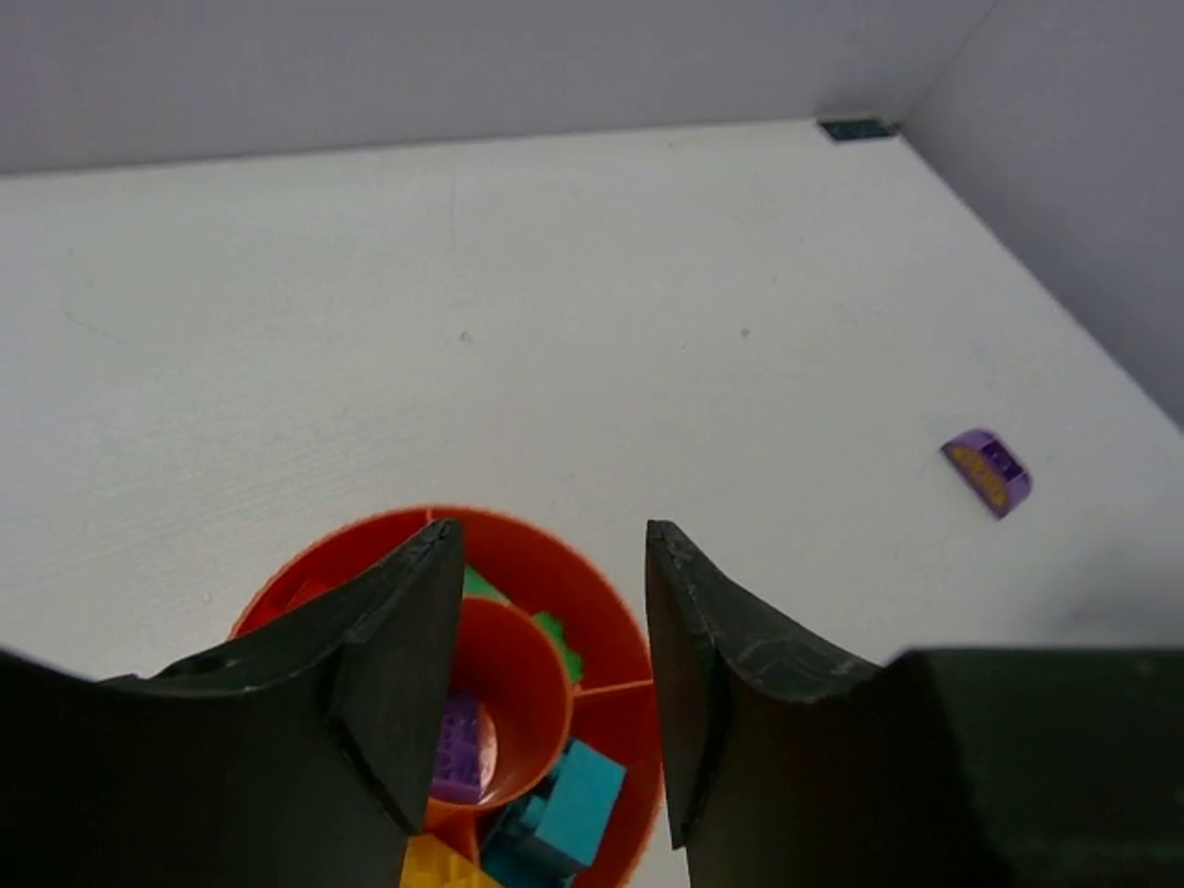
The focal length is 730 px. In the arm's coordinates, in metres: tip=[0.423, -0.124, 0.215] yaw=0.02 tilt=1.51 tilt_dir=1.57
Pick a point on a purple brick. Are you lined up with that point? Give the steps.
Purple brick: at (463, 785)
Spot straight below the gripper: (414, 756)
Gap right in the picture ≈ 0.007 m
Gap up in the picture ≈ -0.026 m
Picture right, in the arm's axes = (cos(yaw), sin(yaw)) = (cos(0.02), sin(0.02)) = (1.000, 0.020)
Picture up, in the arm's axes = (-sin(yaw), cos(yaw)) = (-0.020, 1.000)
Move = gap right × picture right + gap up × picture up = 0.007 × (1.000, 0.020) + (-0.026) × (-0.020, 1.000) = (0.008, -0.026) m
Target = tip + move = (0.423, -0.124) + (0.008, -0.026) = (0.431, -0.150) m
Distance to move = √(0.008² + (-0.026)²) = 0.027 m
Lined up (within 0.02 m)? 0.027 ≥ 0.02, so no
